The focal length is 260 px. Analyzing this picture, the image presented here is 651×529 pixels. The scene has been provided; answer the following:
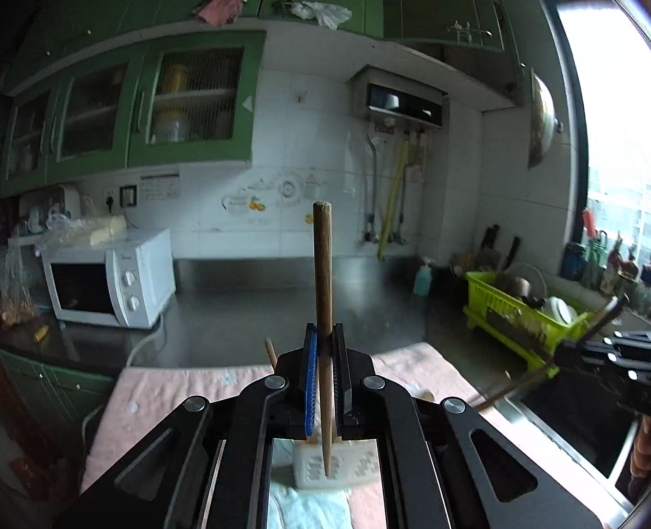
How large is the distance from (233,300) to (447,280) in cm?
87.6

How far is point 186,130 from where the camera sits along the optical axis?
2.139 ft

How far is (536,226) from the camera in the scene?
770 mm

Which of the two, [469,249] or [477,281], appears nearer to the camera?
[477,281]

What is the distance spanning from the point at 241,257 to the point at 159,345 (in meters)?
0.505

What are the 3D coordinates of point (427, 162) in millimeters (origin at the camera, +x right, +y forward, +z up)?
(475, 1083, 475)

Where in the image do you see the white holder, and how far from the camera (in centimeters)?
[358, 465], 25.2 centimeters

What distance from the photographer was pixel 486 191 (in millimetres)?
1012

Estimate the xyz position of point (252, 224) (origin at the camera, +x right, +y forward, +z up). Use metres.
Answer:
(-0.286, 0.986, 0.158)

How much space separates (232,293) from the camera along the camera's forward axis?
961 mm

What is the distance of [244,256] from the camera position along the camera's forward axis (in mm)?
1011

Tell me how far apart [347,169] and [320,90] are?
0.360m

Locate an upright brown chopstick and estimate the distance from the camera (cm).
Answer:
(323, 288), 10.8 cm

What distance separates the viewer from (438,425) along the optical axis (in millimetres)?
61

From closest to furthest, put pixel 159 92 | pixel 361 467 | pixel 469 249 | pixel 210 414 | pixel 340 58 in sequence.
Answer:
pixel 210 414 → pixel 361 467 → pixel 159 92 → pixel 340 58 → pixel 469 249

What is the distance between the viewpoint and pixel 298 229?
1047 mm

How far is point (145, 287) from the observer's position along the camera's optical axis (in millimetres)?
609

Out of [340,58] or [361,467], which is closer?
[361,467]

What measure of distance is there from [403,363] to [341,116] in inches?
36.67
